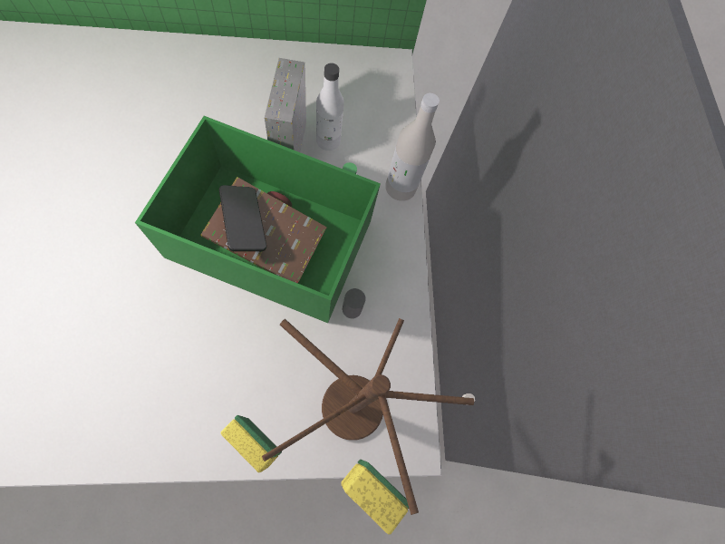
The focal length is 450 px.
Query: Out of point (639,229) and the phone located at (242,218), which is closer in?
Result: Point (639,229).
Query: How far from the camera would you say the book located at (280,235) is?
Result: Approx. 939 mm.
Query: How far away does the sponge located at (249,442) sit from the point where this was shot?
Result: Approx. 553 mm.
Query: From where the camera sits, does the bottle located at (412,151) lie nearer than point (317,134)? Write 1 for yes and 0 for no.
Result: 1
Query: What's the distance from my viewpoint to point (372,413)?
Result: Approx. 888 mm.
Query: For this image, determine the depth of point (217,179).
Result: Approx. 1044 mm.
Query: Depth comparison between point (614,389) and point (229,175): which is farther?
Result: Point (229,175).
